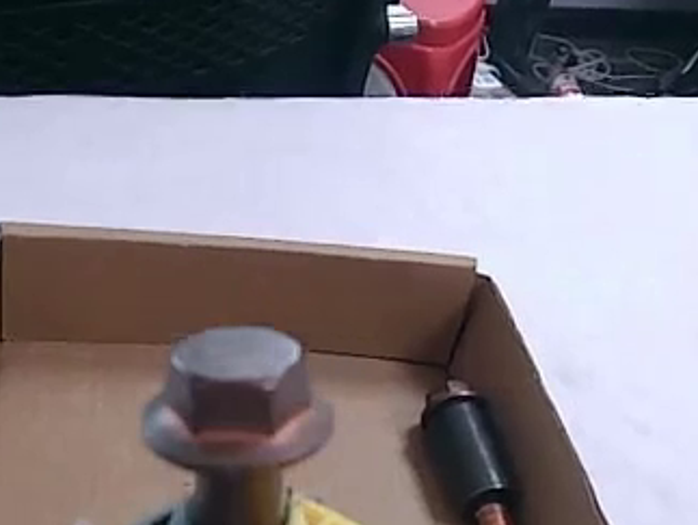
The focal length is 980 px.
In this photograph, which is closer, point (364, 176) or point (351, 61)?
point (364, 176)

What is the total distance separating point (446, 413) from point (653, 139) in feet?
0.91

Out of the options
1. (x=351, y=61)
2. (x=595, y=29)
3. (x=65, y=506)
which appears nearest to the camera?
(x=65, y=506)

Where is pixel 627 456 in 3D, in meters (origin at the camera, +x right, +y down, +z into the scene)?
(0.090, 0.063, 0.326)

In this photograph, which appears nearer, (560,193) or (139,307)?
(139,307)

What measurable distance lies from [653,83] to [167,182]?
6.249ft

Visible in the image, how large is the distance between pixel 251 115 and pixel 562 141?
153 mm

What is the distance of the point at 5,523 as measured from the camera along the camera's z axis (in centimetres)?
24.5

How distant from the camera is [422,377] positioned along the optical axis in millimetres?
330

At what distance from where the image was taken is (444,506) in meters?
0.28

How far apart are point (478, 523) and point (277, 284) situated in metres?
0.09

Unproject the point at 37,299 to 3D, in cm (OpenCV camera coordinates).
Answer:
(-9.6, 1.1, 29.5)

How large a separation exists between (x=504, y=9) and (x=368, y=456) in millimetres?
1863

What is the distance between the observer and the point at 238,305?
0.31m

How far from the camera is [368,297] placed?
315 millimetres

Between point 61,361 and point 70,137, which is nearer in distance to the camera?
point 61,361

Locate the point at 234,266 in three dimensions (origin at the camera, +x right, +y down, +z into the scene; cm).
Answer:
(-3.5, 0.1, 29.8)

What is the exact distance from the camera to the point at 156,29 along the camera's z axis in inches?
26.97

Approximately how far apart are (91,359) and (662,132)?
0.34m

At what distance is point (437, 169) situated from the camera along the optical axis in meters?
0.45

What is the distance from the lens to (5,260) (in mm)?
286

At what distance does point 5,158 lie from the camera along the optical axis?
1.297 feet

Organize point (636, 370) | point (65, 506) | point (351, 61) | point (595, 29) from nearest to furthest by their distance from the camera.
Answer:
point (65, 506) → point (636, 370) → point (351, 61) → point (595, 29)
